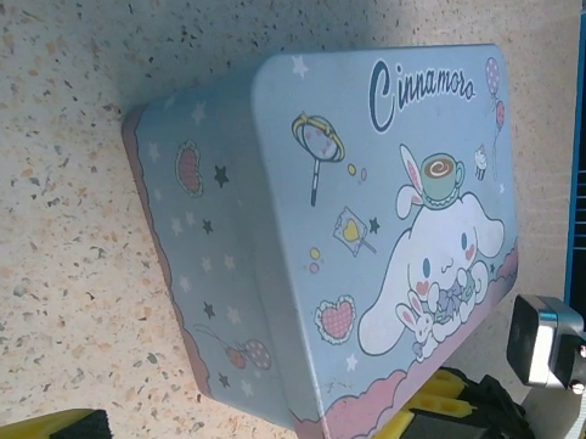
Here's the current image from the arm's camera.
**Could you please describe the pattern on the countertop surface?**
Speckled with small flecks

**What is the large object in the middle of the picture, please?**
A light blue Cinnamoroll tin box

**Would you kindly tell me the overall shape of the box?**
Rectangular with rounded corners

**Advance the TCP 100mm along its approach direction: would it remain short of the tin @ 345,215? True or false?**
false

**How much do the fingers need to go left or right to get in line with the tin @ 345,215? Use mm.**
right 1

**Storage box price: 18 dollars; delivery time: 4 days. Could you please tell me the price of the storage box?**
18 dollars

